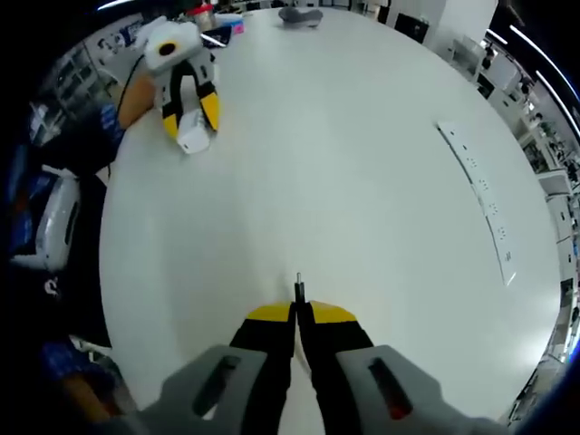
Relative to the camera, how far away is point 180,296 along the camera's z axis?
0.494ft

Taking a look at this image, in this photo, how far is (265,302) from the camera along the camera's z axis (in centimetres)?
15.4

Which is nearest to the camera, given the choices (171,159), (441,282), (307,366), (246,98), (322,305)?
(322,305)

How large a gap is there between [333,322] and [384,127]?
10.09 inches

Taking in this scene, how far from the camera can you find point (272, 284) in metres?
0.160

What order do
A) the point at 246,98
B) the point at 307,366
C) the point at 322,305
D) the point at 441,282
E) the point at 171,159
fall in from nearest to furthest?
the point at 322,305 → the point at 307,366 → the point at 441,282 → the point at 171,159 → the point at 246,98

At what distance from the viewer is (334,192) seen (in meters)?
0.192

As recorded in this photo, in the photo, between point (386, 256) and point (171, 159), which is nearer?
point (386, 256)

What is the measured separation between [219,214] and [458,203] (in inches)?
11.67

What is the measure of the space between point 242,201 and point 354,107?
213mm

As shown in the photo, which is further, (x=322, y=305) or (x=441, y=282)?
(x=441, y=282)

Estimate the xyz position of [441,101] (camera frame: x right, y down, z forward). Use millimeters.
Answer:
(329, -273, 287)

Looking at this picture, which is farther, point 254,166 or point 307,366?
point 254,166

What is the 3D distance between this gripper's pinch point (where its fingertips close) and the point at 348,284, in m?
0.047

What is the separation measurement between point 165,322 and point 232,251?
11.1 cm

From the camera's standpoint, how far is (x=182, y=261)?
16.3cm

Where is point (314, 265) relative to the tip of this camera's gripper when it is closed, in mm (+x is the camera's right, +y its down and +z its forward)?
(1, -15, 39)

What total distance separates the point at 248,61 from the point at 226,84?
113mm

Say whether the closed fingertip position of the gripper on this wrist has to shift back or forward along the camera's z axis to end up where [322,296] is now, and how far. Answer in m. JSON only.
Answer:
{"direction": "forward", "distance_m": 0.030}

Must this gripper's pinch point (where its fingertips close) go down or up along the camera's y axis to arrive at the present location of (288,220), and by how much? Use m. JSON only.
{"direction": "up", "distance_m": 0.054}

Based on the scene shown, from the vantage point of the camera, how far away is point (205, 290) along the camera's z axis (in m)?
0.155

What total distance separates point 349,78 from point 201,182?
0.313 m

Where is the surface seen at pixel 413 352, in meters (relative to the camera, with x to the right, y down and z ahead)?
(0.117, 0.137, 0.134)

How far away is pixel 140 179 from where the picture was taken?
0.195 m

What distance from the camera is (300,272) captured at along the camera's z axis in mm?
163

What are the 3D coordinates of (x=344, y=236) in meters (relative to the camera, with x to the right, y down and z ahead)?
(0.042, 0.015, 0.177)

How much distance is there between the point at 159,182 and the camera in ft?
0.634
